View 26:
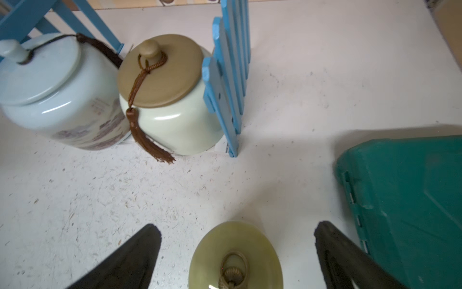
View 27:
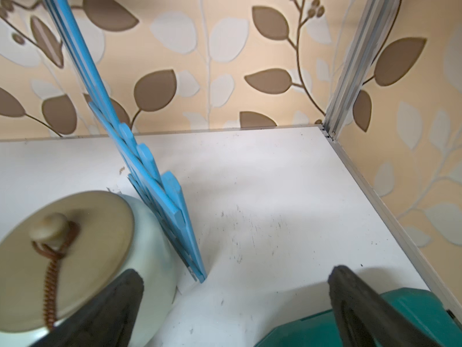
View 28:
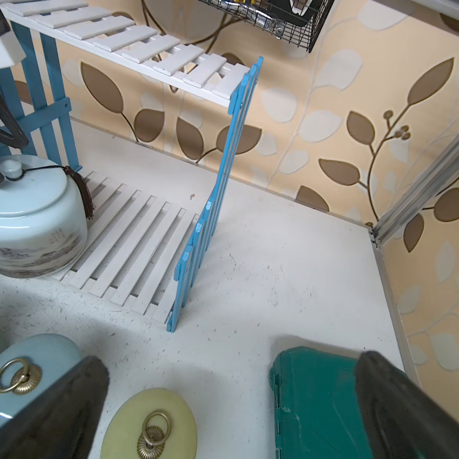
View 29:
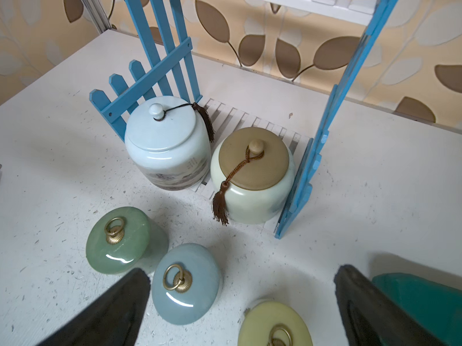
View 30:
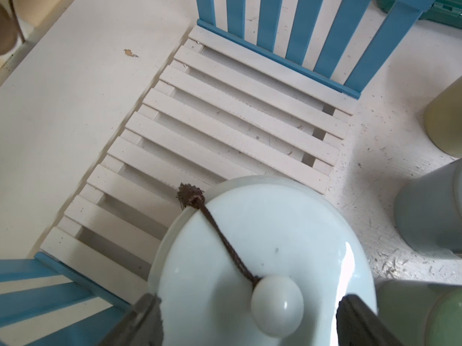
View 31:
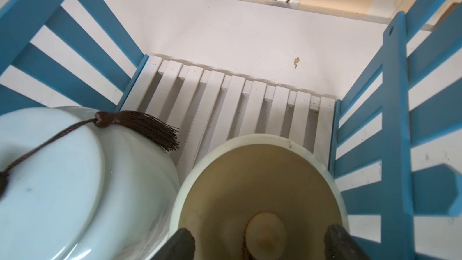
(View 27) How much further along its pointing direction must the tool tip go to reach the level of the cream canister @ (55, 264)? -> 2.9cm
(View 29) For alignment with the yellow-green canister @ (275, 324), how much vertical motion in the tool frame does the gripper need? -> down by 14.3cm
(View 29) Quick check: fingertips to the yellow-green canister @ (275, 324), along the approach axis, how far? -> 5.4cm
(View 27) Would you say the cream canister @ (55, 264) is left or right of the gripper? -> left
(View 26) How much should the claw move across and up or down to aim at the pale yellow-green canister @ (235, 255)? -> left by 0.0cm, down by 5.1cm
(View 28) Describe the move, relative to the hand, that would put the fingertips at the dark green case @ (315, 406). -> right by 10.2cm, down by 22.6cm, forward by 12.0cm
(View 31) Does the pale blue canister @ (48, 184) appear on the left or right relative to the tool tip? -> left
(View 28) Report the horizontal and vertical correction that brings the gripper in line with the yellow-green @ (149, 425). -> left by 6.9cm, down by 15.9cm
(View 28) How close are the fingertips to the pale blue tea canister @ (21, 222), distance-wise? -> 29.8cm
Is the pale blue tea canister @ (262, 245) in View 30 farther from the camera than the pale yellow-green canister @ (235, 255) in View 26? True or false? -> false
